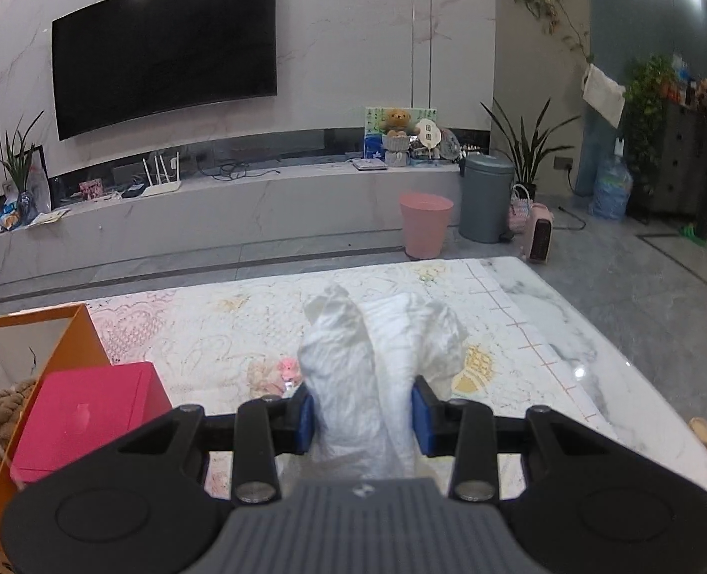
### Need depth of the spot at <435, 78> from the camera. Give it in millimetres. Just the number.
1702

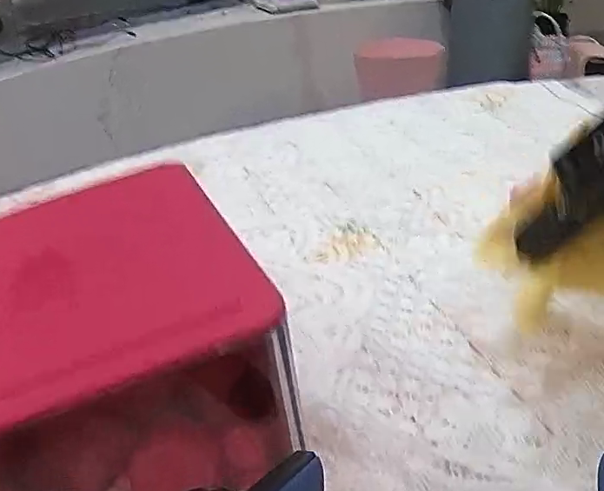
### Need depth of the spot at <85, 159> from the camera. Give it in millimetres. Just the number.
1603

